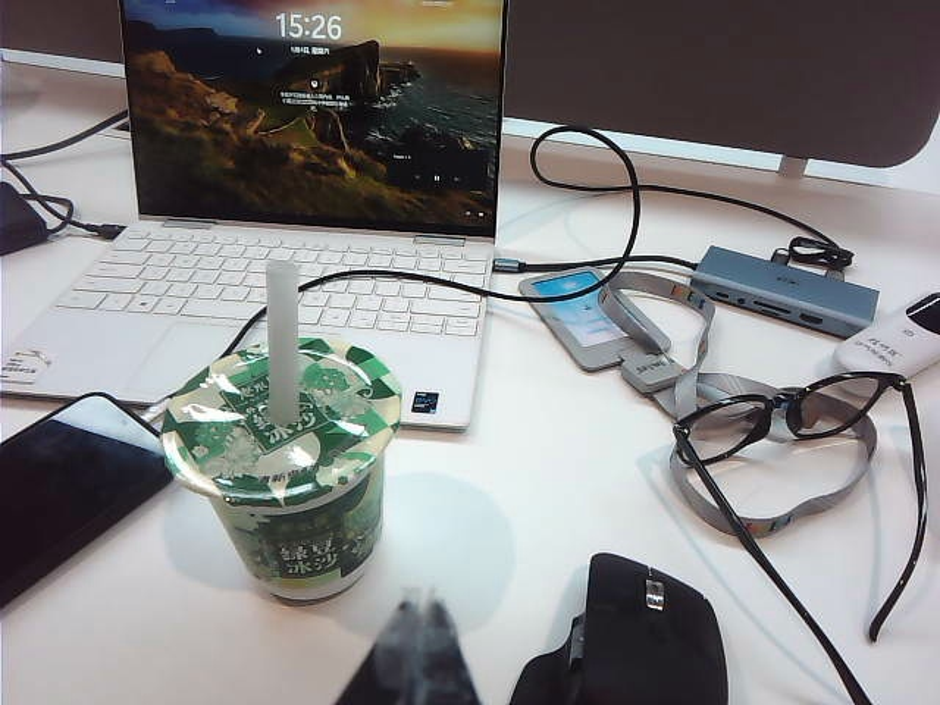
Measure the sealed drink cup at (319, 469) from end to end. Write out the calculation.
Physical span ≈ 10.4 cm
Edges: (226, 352), (377, 542)
Span in the image = sqrt((377 - 226)^2 + (542 - 352)^2) = 243 px
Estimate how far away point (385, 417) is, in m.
0.257
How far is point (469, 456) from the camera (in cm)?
36.6
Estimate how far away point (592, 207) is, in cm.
59.2
